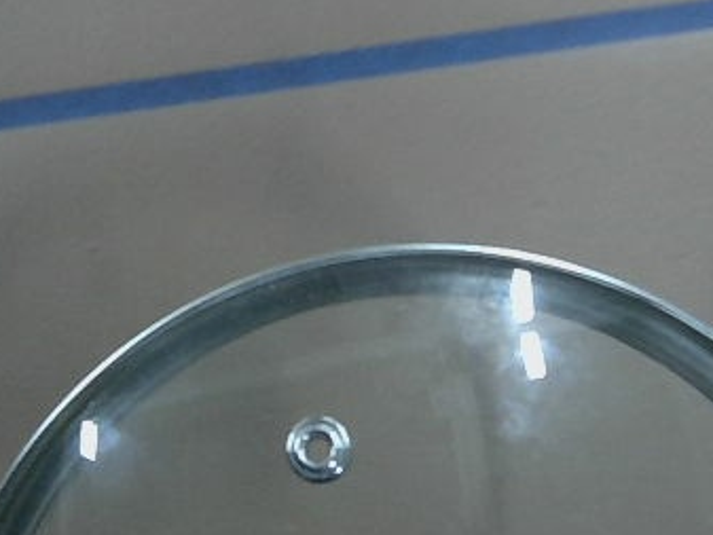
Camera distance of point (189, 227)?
Roughly 304 mm

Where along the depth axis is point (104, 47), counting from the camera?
Roughly 313 mm

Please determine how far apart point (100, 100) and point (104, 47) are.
Roughly 17 mm

